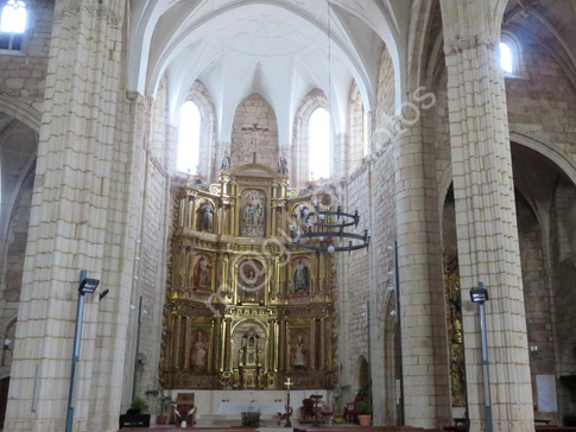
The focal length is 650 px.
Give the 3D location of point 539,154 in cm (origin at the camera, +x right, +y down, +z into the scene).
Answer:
(826, -201, 2084)

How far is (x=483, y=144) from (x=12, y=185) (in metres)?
16.3

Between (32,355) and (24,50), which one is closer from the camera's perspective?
(32,355)

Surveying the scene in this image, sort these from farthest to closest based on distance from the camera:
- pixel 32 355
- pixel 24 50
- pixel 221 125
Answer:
pixel 221 125 → pixel 24 50 → pixel 32 355

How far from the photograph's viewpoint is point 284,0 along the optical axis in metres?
24.2

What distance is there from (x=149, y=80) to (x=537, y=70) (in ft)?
42.7

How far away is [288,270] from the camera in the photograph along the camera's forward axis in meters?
28.3

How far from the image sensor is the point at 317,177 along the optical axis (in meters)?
29.7

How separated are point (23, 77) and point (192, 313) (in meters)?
11.7

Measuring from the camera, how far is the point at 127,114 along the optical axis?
18.5 m

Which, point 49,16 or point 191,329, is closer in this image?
point 49,16

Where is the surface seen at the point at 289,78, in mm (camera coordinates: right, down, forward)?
(65, -6157, 29052)

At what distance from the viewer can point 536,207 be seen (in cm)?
2307

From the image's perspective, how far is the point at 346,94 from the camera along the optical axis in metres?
27.5

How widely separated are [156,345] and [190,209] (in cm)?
581

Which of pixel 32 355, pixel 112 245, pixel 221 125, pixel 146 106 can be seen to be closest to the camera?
pixel 32 355

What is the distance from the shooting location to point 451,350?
73.6 ft

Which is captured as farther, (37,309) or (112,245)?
(112,245)

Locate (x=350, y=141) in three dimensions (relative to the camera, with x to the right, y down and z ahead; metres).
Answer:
(2.68, -3.16, 27.42)

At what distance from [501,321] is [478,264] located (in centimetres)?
127

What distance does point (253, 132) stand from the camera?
3015cm

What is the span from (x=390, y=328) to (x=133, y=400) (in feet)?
28.6

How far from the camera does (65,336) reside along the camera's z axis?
443 inches
